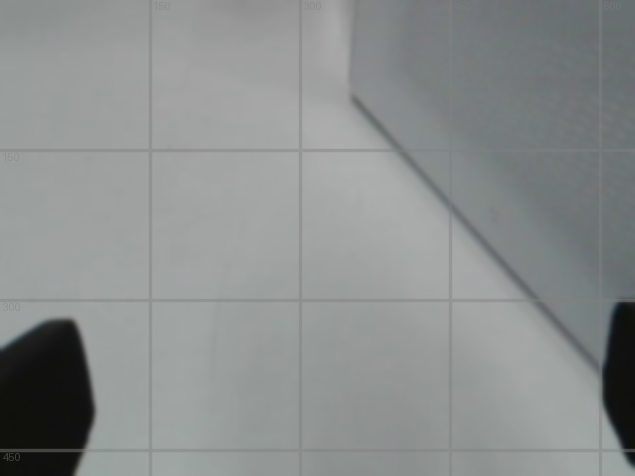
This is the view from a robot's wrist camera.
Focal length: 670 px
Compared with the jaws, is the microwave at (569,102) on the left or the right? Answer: right
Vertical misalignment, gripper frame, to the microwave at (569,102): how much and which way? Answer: 9 mm up
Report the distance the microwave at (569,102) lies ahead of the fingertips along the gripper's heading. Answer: about 233 mm
